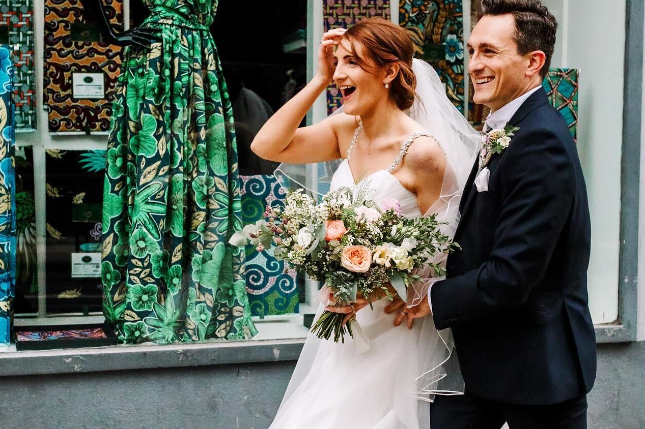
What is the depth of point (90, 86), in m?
4.898
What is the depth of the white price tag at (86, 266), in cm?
496.9
